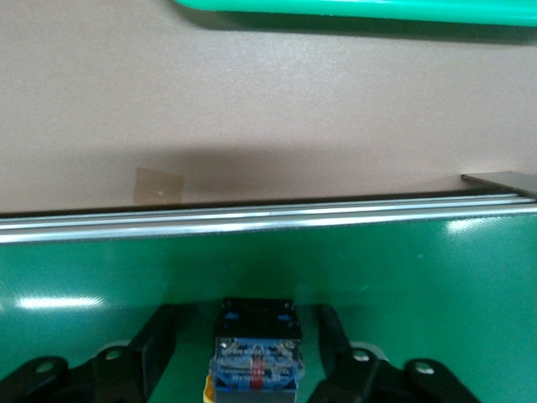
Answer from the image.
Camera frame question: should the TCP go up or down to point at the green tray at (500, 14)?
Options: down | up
up
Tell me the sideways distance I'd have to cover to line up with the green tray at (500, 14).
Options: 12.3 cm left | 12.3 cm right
12.3 cm right
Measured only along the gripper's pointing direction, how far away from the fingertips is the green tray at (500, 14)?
1.0 cm
